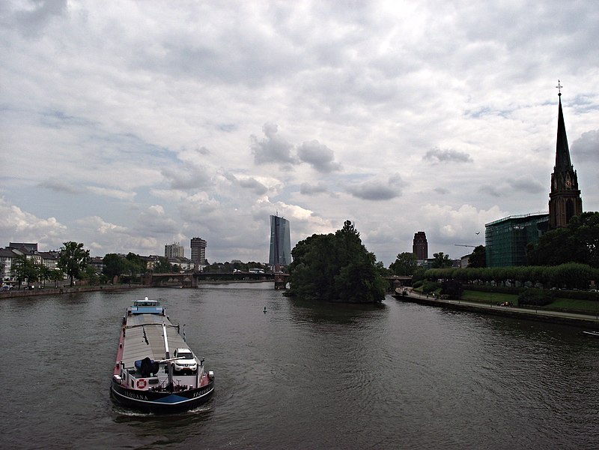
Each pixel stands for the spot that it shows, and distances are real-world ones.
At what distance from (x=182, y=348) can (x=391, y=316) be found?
50.5 metres

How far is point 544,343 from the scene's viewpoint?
5003 centimetres

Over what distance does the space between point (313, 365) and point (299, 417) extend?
40.9 feet

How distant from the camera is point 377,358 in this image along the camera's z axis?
42.0 m

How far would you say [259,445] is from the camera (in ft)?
73.9

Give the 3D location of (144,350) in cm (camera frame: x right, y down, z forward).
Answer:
(-1072, 866, 3362)

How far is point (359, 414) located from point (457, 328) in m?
39.9

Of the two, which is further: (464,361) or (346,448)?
(464,361)

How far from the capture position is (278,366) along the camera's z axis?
3834 centimetres

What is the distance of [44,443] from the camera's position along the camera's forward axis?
74.8 ft

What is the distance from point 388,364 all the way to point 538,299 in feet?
166

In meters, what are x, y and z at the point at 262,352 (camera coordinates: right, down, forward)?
(-3.33, 11.48, 43.81)

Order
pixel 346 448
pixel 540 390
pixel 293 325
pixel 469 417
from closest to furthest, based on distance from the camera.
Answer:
pixel 346 448, pixel 469 417, pixel 540 390, pixel 293 325

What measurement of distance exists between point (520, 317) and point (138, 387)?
203 feet

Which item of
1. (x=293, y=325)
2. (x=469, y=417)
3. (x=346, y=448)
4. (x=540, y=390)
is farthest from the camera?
(x=293, y=325)

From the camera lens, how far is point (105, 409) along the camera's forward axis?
89.6 feet

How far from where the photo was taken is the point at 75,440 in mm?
23109

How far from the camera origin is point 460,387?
32.8m

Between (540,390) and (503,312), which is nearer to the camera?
(540,390)

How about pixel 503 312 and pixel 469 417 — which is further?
pixel 503 312

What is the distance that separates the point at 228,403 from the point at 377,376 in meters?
12.4

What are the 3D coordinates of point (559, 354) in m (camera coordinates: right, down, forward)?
(23.72, 11.77, 44.41)

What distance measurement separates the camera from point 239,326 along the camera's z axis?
206 feet
